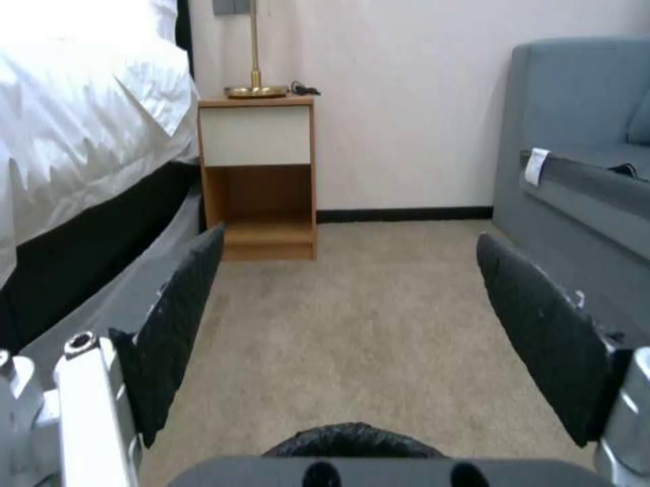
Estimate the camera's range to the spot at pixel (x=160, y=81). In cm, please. 81
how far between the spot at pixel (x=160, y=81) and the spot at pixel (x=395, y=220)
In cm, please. 108
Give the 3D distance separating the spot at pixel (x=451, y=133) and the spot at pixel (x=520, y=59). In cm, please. 32
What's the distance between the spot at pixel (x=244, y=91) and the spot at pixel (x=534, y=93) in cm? 111
